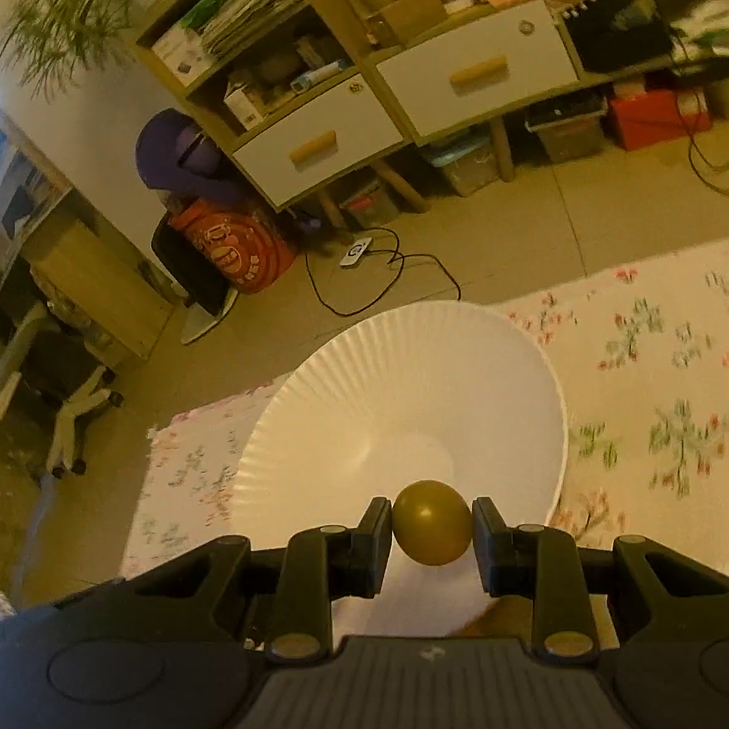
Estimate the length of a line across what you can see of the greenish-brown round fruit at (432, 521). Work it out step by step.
Actual size ≈ 2.9 cm
Opposite edges: (432, 480), (432, 565)
Size in pixels = 565 − 480 = 85 px
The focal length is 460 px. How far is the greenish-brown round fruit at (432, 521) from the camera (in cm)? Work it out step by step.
Distance = focal length × actual size ÷ size in pixels = 460 × 2.9 ÷ 85 = 15.7 cm
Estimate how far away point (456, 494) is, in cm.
15.5
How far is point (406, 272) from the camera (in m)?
0.96
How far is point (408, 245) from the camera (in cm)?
102.0
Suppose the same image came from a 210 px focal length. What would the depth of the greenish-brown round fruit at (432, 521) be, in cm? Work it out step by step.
Distance = focal length × actual size ÷ size in pixels = 210 × 2.9 ÷ 85 = 7.2 cm
